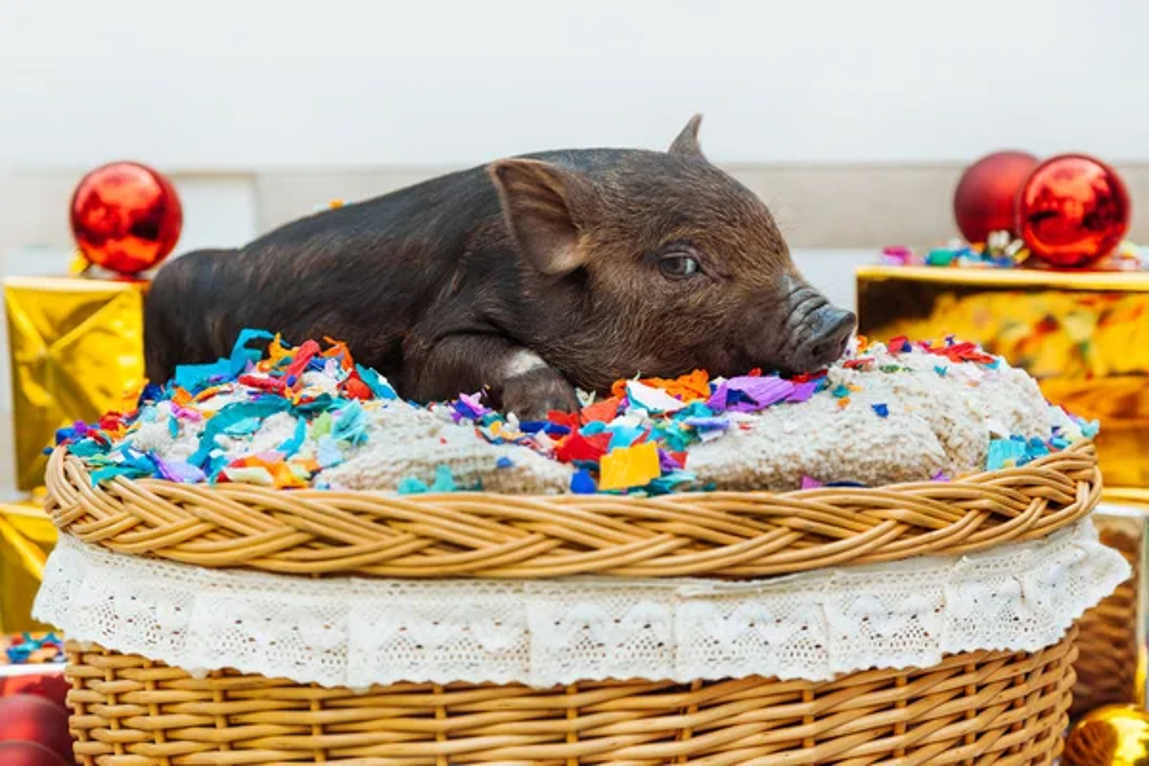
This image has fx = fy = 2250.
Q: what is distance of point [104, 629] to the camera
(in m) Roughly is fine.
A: 0.87 metres
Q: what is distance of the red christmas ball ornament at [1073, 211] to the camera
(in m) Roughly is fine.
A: 1.24 metres
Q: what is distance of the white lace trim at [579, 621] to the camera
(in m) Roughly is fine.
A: 0.83 metres
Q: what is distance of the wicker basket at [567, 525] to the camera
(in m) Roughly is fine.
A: 0.83 metres
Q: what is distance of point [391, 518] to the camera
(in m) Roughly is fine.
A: 0.83 metres
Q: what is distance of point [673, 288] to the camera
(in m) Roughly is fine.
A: 0.98 metres
